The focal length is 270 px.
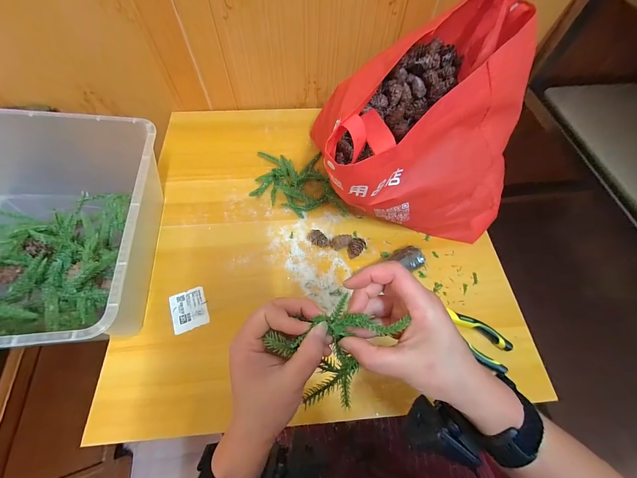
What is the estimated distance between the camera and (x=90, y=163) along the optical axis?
25.78 inches

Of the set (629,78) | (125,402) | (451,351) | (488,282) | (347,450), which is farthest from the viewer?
(629,78)

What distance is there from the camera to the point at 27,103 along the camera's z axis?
57.1cm

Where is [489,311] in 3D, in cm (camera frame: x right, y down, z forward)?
(26.4, 11.2, 41.5)

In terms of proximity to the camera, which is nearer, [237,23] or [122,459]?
[237,23]

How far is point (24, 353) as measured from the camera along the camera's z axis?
470 mm

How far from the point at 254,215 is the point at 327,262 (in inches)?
6.10

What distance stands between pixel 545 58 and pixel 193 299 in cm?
85.7

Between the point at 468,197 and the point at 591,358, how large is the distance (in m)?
0.893

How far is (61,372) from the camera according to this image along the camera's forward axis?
534 millimetres

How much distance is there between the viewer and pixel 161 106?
23.81 inches

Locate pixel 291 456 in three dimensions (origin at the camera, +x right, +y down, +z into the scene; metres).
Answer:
(-0.038, 0.300, 0.372)

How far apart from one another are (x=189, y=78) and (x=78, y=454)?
80.5cm

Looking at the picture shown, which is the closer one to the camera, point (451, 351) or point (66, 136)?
point (451, 351)

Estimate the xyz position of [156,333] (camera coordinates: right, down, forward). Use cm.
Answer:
(-22.8, 13.4, 38.0)

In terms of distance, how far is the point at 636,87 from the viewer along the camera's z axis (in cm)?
47.3

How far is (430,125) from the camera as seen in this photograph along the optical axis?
1.010 ft

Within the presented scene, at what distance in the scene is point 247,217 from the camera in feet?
1.559

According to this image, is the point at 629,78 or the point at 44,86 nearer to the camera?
the point at 629,78

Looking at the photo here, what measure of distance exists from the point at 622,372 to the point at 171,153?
1.320 m

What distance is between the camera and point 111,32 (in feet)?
1.550

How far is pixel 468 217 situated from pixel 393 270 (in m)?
0.293

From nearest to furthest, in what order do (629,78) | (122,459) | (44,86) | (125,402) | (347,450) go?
(125,402), (347,450), (629,78), (44,86), (122,459)
